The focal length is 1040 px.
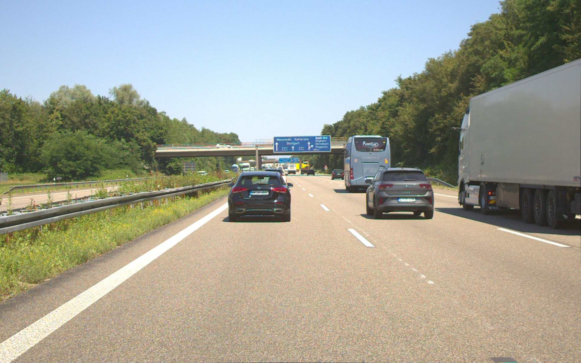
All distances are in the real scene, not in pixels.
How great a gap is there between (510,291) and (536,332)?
3.23 m

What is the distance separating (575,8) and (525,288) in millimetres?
50821

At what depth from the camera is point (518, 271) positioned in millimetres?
15548

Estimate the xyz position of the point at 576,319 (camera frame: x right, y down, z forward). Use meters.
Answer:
(2.91, 1.43, 10.49)

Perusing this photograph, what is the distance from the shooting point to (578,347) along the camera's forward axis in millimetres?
9022

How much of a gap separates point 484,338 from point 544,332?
0.74 m

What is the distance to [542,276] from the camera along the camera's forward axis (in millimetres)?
14792

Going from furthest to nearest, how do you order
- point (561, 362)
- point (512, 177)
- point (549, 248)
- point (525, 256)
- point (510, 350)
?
point (512, 177), point (549, 248), point (525, 256), point (510, 350), point (561, 362)

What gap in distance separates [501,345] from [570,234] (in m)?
15.6

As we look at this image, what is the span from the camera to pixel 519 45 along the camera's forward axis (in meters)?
79.5

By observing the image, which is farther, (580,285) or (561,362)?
(580,285)

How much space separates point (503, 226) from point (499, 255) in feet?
29.3

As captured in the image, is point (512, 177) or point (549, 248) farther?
point (512, 177)

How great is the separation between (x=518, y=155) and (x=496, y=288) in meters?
17.6

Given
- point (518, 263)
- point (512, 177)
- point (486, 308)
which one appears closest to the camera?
point (486, 308)

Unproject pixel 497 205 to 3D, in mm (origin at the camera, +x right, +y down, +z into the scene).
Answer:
(6734, 893, 33405)

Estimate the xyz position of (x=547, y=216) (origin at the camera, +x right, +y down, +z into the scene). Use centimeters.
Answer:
(681, 100, 2723)

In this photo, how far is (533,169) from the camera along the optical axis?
93.5 ft

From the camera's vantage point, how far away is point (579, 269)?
15.7m

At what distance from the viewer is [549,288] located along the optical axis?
13.3 m

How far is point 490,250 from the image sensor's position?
1930cm

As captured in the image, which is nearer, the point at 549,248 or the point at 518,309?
the point at 518,309

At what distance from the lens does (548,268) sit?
52.3 feet
